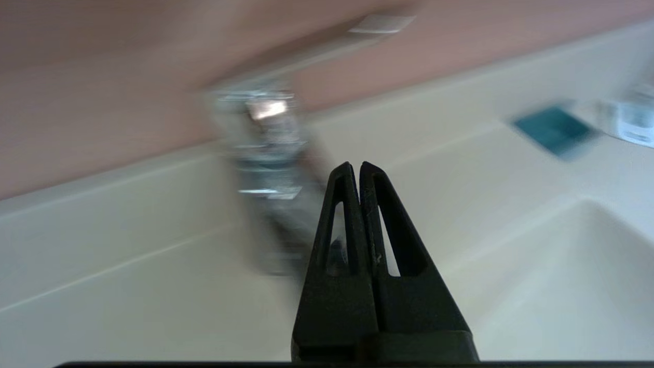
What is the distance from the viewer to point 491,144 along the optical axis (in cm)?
36.8

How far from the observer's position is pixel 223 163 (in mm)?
274

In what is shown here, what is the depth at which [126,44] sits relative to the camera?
0.200m

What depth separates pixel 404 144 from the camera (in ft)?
1.128

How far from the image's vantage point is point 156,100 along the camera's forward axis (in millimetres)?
228

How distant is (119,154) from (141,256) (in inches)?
3.64

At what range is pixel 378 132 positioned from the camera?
1.054ft

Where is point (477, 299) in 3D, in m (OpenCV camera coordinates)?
(0.143, 0.110, 0.318)

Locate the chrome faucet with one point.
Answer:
[267, 169]

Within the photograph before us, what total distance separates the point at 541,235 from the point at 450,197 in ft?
0.295

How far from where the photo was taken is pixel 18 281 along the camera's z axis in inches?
9.68

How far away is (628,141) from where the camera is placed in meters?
0.448

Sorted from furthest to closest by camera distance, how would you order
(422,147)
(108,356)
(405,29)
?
(422,147) → (405,29) → (108,356)

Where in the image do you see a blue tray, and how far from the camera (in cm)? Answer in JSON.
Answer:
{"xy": [551, 128], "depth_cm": 43.8}

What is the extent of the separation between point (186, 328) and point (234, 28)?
21.3 cm

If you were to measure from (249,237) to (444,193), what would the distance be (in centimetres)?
18.5

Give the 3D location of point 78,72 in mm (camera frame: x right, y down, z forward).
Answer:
(-145, -65, 197)

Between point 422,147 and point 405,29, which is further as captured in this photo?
point 422,147

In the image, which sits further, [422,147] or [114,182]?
[422,147]
